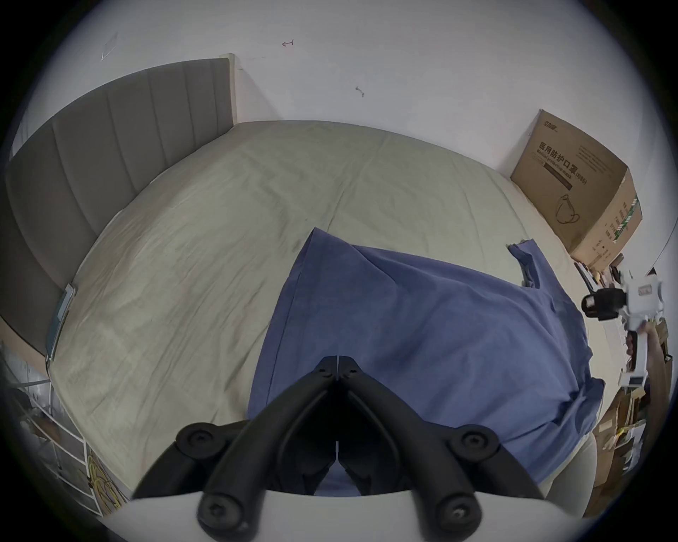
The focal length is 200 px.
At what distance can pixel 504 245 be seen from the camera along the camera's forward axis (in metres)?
0.336

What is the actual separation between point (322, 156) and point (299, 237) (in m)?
0.310

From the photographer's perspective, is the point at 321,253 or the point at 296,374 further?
the point at 321,253

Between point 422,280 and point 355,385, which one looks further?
point 422,280

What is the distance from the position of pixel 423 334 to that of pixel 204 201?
410 millimetres

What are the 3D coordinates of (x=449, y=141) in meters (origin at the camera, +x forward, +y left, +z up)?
(0.749, -0.539, 0.637)

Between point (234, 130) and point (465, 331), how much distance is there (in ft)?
3.244

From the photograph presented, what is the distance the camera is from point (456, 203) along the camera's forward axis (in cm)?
40.3

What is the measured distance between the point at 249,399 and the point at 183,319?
4.63 inches

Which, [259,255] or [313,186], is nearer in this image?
[259,255]

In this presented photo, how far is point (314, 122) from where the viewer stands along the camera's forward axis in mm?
714

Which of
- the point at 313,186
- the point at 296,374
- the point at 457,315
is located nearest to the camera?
the point at 296,374

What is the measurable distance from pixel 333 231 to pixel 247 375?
216 mm

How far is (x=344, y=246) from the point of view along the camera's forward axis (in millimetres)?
259

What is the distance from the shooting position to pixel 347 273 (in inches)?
9.22

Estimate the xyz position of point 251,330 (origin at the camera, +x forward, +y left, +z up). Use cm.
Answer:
(18.6, 8.9, -6.0)

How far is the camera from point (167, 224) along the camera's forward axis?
0.864 ft

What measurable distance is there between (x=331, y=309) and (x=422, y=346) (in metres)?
0.105

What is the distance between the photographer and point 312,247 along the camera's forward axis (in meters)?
0.255

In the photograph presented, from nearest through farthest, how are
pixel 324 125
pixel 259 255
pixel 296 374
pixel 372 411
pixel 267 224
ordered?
pixel 372 411, pixel 296 374, pixel 259 255, pixel 267 224, pixel 324 125

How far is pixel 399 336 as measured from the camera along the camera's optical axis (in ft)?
0.637

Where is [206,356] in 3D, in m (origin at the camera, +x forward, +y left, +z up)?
(0.160, 0.133, -0.085)

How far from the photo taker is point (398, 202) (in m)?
0.357
